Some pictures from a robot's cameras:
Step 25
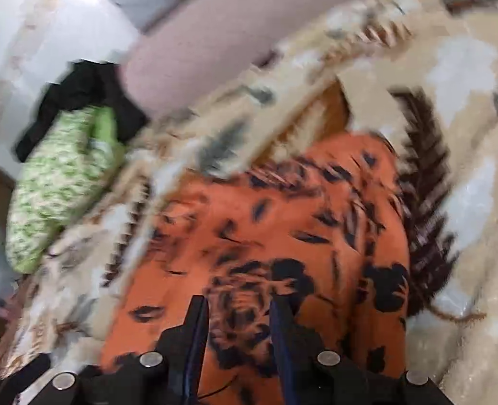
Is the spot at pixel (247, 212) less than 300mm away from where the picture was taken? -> yep
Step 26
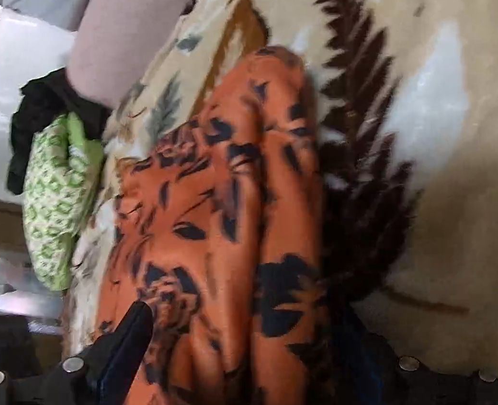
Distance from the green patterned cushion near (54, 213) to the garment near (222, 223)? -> approximately 626mm
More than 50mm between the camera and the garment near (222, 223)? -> yep
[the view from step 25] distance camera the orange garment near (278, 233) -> approximately 175mm
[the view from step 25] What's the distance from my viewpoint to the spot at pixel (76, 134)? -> approximately 550mm
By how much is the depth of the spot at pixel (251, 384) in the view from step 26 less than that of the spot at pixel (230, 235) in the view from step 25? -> 125mm
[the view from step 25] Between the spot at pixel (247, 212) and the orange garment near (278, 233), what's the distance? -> approximately 46mm
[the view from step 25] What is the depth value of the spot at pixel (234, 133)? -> approximately 388mm
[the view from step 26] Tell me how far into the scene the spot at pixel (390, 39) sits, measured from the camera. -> approximately 115mm
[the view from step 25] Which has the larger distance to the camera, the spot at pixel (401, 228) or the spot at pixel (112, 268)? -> the spot at pixel (112, 268)
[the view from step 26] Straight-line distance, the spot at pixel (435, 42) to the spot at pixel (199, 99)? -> approximately 224mm
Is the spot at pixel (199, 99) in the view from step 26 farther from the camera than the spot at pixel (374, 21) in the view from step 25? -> nope
